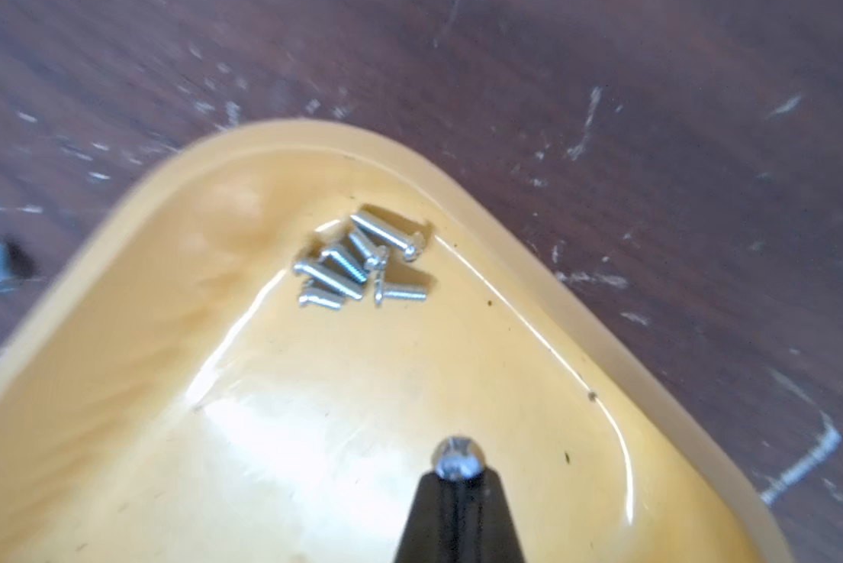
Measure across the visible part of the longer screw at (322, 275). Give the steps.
True span ~ 2.4 cm
Edges: (295, 262), (363, 295)
Span in the image = sqrt((363 - 295)**2 + (295 - 262)**2) = 76 px
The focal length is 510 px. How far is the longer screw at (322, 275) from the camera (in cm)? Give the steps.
Distance = focal length * true span / span in the image = 510 * 2.4 / 76 = 16.1 cm
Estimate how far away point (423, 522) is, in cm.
8.2
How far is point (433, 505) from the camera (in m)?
0.086
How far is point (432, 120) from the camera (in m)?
0.161
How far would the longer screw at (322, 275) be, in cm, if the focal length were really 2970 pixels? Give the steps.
Distance = focal length * true span / span in the image = 2970 * 2.4 / 76 = 93.8 cm
